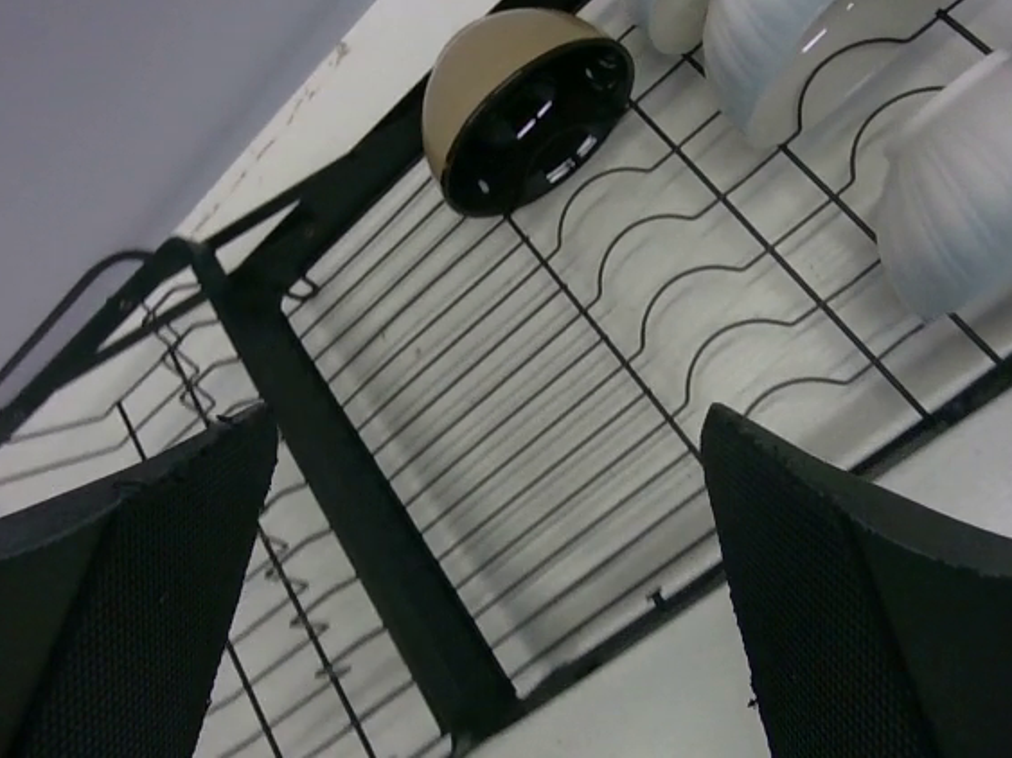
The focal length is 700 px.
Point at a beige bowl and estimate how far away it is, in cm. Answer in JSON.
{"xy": [525, 108], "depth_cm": 36.5}
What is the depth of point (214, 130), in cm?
49.2
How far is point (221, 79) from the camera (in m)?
0.467
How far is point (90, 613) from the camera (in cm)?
8.2
